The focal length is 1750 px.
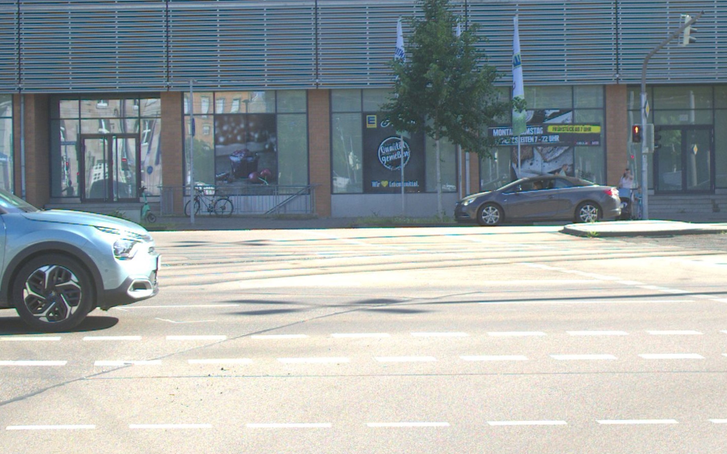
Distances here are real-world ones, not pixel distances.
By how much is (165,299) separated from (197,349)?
4740 mm

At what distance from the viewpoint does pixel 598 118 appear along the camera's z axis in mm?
62801

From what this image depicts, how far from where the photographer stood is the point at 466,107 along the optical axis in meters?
53.9

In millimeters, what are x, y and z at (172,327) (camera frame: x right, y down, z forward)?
(-1744, 906, 15978)

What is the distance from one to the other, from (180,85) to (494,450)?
54241mm

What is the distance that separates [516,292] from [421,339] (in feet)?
18.4

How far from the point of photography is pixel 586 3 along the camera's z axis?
203ft

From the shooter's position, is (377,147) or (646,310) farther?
(377,147)

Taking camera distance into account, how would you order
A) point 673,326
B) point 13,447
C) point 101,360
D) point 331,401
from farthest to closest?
point 673,326, point 101,360, point 331,401, point 13,447

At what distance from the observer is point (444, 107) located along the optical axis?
177 feet

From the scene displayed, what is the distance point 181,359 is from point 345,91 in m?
50.1

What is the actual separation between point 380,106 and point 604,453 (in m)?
53.9

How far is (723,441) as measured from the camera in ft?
32.2

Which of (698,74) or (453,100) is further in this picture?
(698,74)

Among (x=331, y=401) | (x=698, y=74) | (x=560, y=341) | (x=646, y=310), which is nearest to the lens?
(x=331, y=401)

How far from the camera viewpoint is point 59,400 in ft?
37.1

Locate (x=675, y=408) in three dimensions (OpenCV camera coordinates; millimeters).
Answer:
(1997, 1154, 11180)

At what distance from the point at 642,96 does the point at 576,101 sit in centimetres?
236

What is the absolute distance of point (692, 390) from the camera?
470 inches

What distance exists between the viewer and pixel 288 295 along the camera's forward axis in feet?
64.3

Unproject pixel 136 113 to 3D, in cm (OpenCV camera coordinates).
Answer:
(-854, -424, 6575)

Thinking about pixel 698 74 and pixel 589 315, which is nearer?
pixel 589 315

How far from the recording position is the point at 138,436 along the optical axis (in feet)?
32.2
